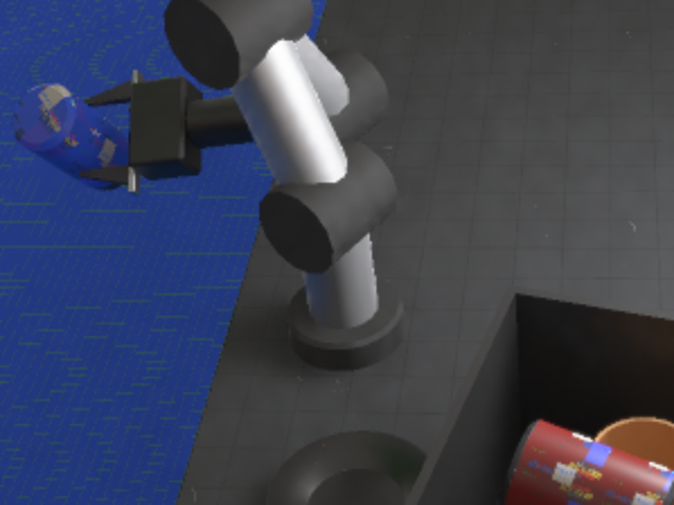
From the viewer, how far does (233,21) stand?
1.132 meters

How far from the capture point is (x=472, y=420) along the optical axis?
1044 mm

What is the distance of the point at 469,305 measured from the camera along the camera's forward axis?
1.356 metres

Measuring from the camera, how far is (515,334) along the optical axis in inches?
44.24

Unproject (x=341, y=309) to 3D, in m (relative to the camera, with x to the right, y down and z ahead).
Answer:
(0.004, 0.052, 1.283)

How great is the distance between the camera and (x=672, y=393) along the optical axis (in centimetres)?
110.5

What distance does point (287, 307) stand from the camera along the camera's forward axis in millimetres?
1335

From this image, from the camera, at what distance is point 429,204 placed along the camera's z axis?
1.490m

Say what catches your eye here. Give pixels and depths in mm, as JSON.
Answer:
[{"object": "jar", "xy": [68, 134], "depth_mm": 1389}, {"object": "can", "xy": [589, 494], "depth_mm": 949}, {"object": "plate", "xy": [343, 497], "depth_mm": 1179}]

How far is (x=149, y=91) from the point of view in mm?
1421
